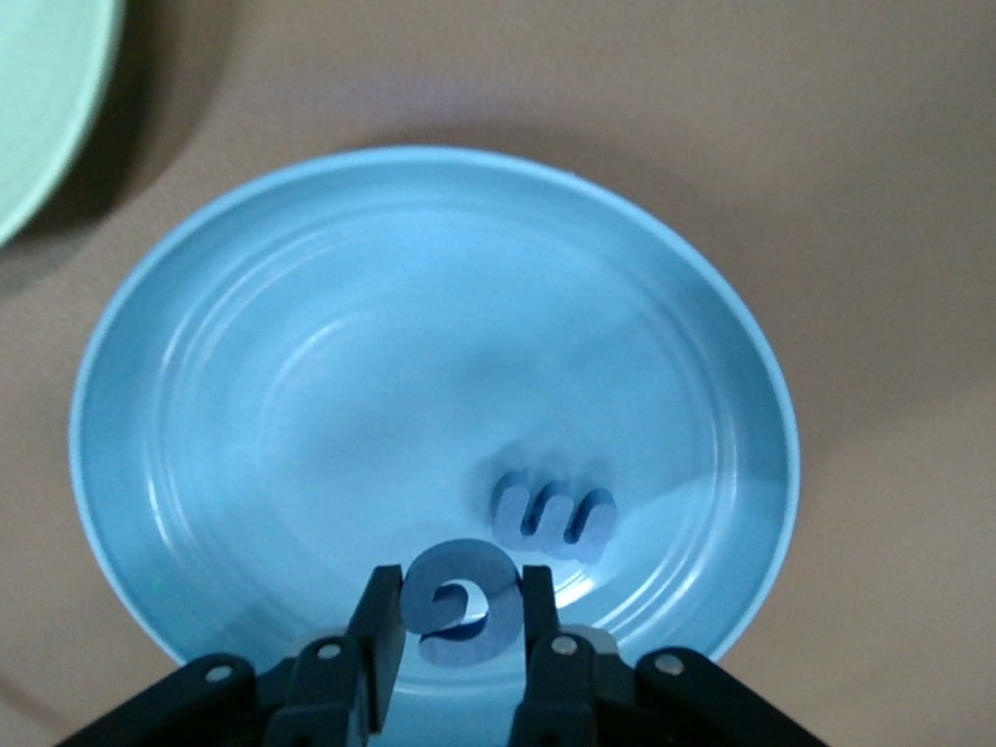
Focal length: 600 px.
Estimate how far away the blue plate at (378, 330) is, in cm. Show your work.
Real span ~ 18.1 cm
Edge pixels: (73, 409), (789, 402)
Span in the image = sqrt((789 - 73)**2 + (409 - 402)**2) = 716 px
Depth = focal length * real span / span in the image = 600 * 18.1 / 716 = 15.2 cm
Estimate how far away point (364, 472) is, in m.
0.18
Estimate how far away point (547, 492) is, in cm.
18.0
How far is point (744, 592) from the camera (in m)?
0.17
